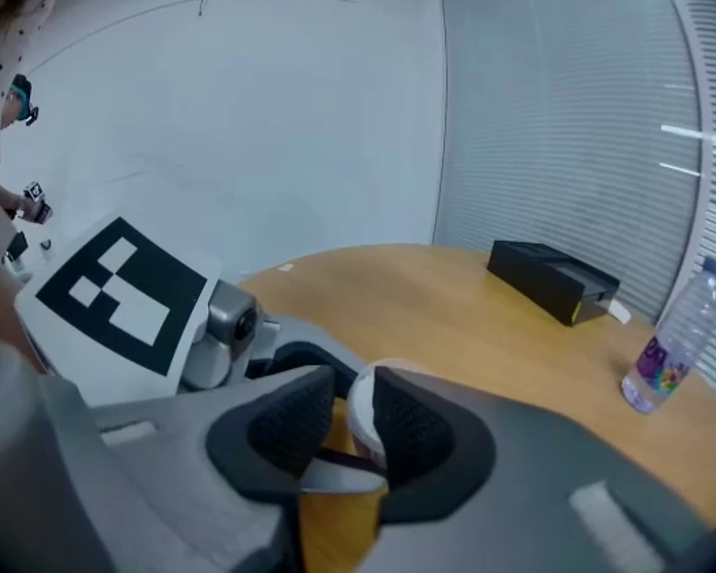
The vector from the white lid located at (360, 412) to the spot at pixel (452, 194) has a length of 44.6 inches.
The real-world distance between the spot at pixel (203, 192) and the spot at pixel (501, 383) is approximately 52.9 inches.
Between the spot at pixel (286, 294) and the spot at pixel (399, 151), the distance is 44.3 inches.
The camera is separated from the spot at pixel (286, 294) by 13.9 inches.
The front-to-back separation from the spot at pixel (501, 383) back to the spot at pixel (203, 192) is 26.6 inches.
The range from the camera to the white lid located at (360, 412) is 4.3 inches.
